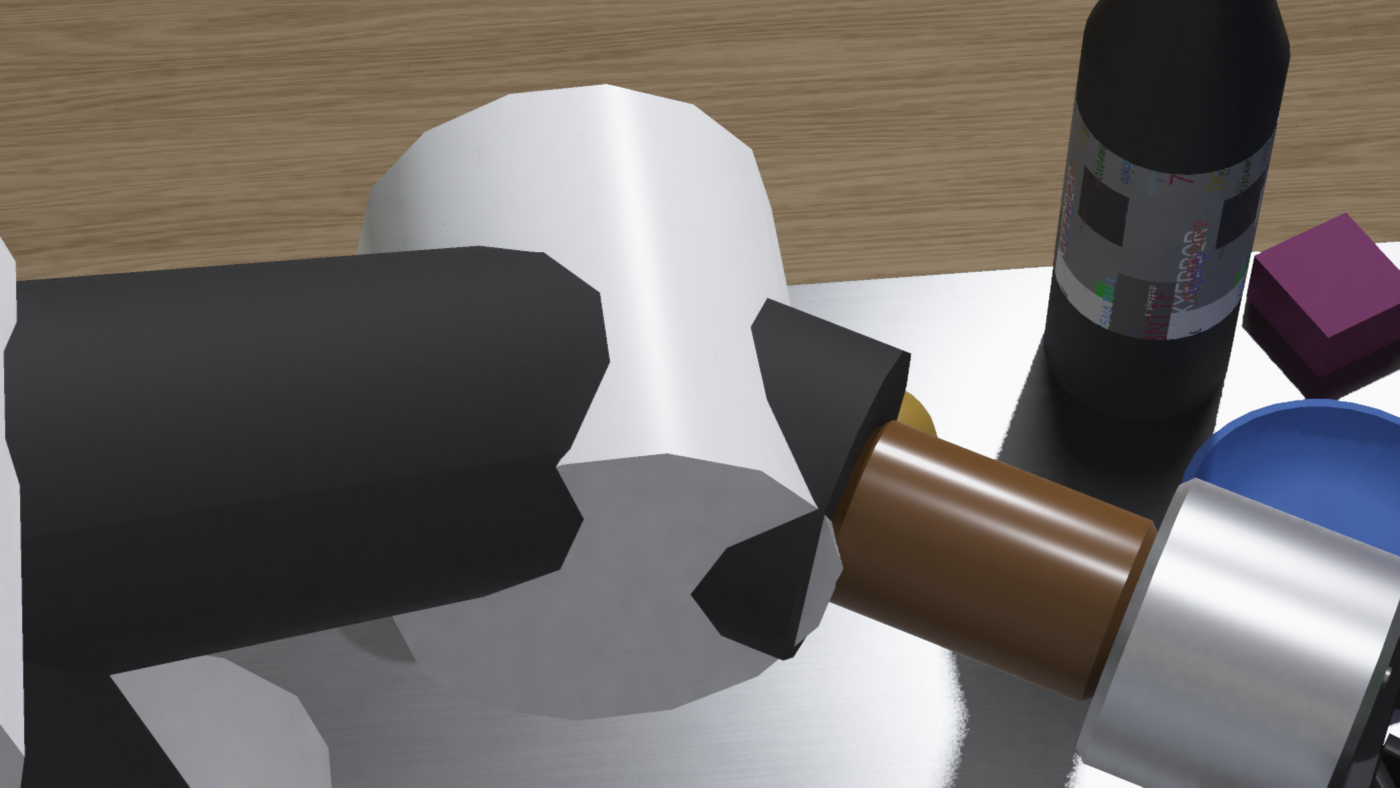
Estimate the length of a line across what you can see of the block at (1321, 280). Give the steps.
Actual size ≈ 4.5 cm
Endpoints: (1299, 234), (1359, 358)
Apparent size = √((1359 - 1299)² + (358 - 234)²) = 138 px
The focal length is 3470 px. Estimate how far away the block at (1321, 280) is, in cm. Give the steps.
Distance from the camera = focal length × actual size / apparent size = 3470 × 4.5 / 138 = 113.2 cm
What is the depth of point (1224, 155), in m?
1.003
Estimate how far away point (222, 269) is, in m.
0.762
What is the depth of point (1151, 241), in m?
1.031
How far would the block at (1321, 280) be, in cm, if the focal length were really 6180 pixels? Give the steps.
Distance from the camera = focal length × actual size / apparent size = 6180 × 4.5 / 138 = 201.5 cm
